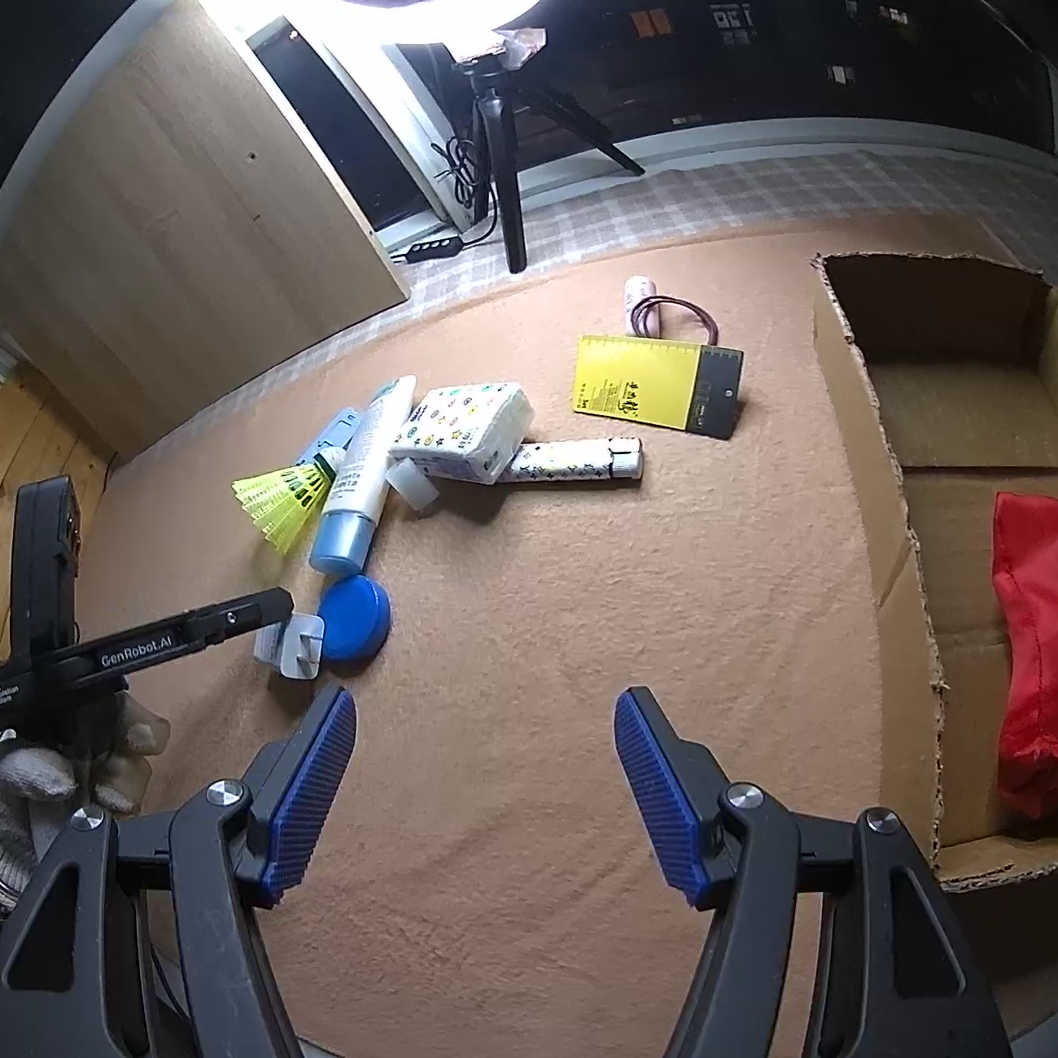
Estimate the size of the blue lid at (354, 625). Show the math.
Physical size: about 5.1 cm
Opposite edges: (350, 577), (359, 666)
Size in the image = sqrt((359 - 350)^2 + (666 - 577)^2) = 89 px
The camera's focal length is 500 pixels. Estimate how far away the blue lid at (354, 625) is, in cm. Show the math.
Distance = focal length * physical size / size in the image = 500 * 5.1 / 89 = 28.7 cm
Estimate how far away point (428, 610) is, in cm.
26.4
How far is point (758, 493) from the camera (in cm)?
20.6
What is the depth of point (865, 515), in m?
0.17
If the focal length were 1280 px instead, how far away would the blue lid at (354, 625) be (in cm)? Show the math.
Distance = focal length * physical size / size in the image = 1280 * 5.1 / 89 = 73.3 cm
